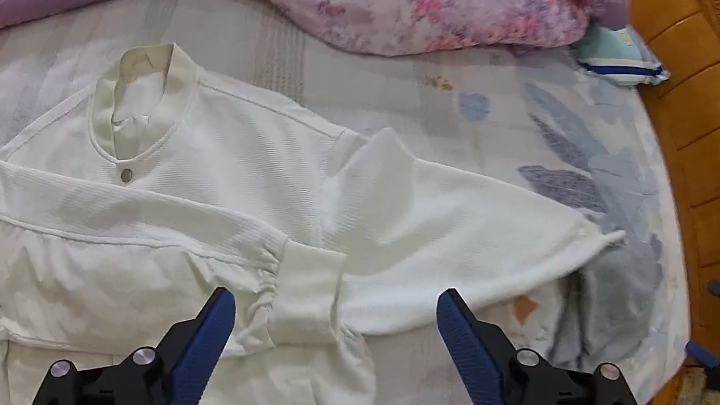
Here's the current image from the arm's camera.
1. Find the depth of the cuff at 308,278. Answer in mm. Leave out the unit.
322
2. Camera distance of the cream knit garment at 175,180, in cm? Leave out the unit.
32.8
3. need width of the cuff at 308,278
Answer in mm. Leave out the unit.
62
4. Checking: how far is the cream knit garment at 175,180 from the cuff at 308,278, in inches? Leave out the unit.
7.3
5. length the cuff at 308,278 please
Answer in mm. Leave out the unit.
99
